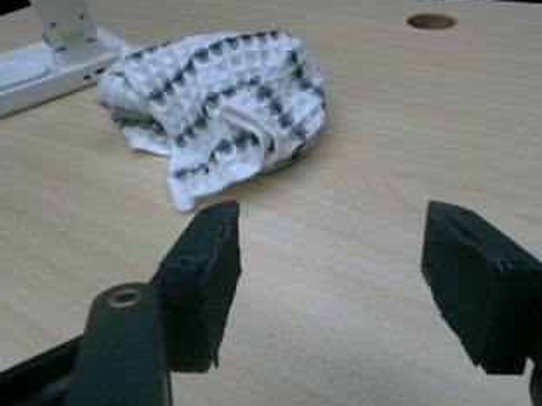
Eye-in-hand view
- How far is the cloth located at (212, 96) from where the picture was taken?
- Roughly 0.221 metres.
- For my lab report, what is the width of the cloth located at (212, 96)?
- Roughly 0.131 metres.
